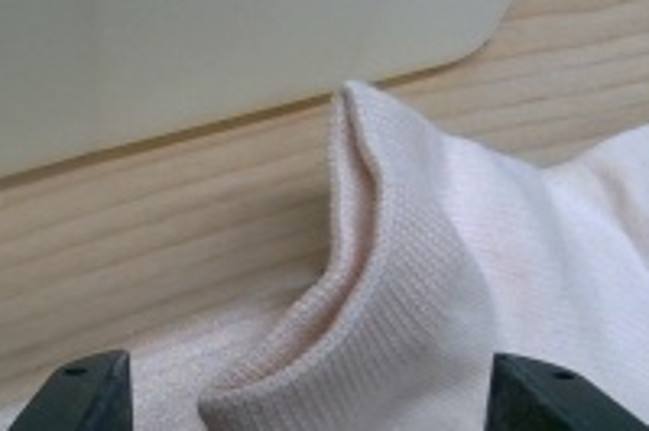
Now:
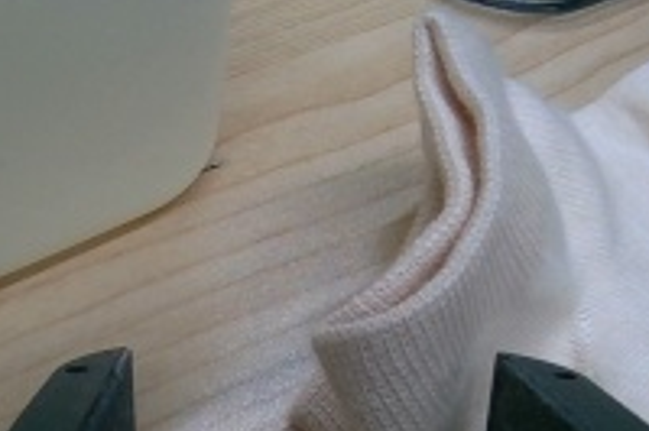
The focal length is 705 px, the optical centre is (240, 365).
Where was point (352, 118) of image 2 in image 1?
[583, 25]
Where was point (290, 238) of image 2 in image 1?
[546, 103]
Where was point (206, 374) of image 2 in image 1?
hidden
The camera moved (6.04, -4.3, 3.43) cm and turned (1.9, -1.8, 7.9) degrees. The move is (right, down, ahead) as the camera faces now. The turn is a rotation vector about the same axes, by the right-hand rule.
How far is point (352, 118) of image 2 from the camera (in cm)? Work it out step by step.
Match in image 1: (583, 25)
Lens distortion: small
Corrected for the turn = (583, 25) rotated by (-1.9, 1.8, -7.9) degrees = (556, 4)
Parallax in x = 556 - 352 = 204 px
Pixels from centre = 556 - 240 = 316 px
Depth = (focal length × move right - pixels from centre × move ahead) / parallax = (705 × 6.04 - 316 × 3.43) / 204 = (4258.2 - 1083.88) / 204 = 3174.32 / 204 = 15.6 cm
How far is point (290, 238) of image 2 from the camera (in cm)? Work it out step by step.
Match in image 1: (546, 103)
Lens distortion: small
Corrected for the turn = (546, 103) rotated by (-1.9, 1.8, -7.9) degrees = (531, 85)
Parallax in x = 531 - 290 = 241 px
Pixels from centre = 531 - 240 = 291 px
Depth = (focal length × move right - pixels from centre × move ahead) / parallax = (705 × 6.04 - 291 × 3.43) / 241 = (4258.2 - 998.13) / 241 = 3260.07 / 241 = 13.5 cm
